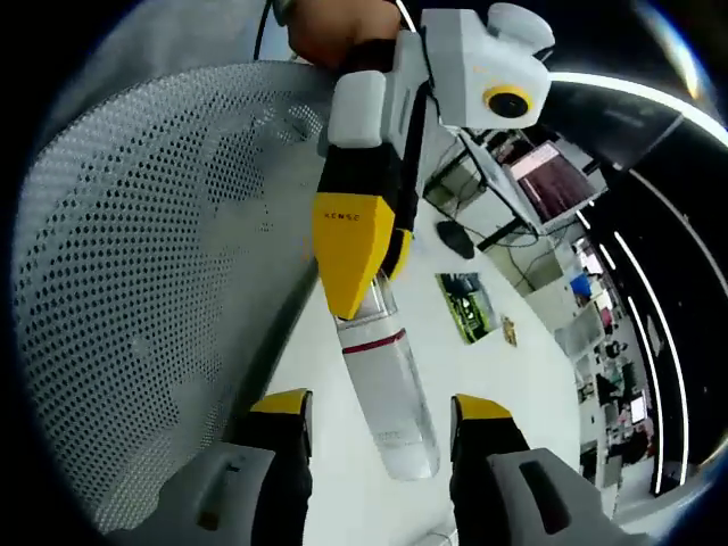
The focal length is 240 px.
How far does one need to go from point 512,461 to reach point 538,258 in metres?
3.696

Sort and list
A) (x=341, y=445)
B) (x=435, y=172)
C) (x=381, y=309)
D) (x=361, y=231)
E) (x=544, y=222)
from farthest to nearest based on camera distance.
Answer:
(x=435, y=172) > (x=544, y=222) > (x=341, y=445) > (x=381, y=309) > (x=361, y=231)

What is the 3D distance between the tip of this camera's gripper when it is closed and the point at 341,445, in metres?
0.089

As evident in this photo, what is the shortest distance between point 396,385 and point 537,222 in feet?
2.223

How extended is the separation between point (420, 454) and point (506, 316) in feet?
1.464

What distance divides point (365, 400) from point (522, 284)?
3.638m

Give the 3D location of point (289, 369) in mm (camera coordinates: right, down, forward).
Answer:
(-68, 64, 167)

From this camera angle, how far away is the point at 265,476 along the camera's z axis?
0.137ft

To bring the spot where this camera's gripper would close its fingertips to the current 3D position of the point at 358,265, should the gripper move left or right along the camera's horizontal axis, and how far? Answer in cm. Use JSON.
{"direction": "left", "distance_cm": 1.8}

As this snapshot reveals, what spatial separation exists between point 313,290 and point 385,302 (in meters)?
0.129

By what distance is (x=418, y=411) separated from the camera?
0.317ft

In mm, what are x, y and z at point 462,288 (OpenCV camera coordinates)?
(137, 4, 379)

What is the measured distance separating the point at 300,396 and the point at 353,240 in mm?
70

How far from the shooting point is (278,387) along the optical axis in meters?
0.155

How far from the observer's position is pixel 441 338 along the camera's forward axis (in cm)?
29.4

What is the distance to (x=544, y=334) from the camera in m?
0.616

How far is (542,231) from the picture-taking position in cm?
55.7

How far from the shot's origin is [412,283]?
308 millimetres

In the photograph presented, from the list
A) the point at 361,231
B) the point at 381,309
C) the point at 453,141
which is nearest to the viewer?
the point at 361,231

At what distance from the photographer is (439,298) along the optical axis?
0.332m

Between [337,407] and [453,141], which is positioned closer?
[337,407]

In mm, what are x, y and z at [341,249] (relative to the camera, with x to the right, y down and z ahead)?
(-13, -12, 82)

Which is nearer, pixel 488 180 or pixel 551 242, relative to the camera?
pixel 488 180

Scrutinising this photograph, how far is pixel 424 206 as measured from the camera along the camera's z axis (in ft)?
1.489

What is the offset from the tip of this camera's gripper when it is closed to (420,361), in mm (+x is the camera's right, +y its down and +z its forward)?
(34, 28, 127)

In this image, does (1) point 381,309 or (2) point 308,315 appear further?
(2) point 308,315

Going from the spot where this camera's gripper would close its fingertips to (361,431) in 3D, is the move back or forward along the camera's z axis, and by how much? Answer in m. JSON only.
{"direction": "forward", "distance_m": 0.047}
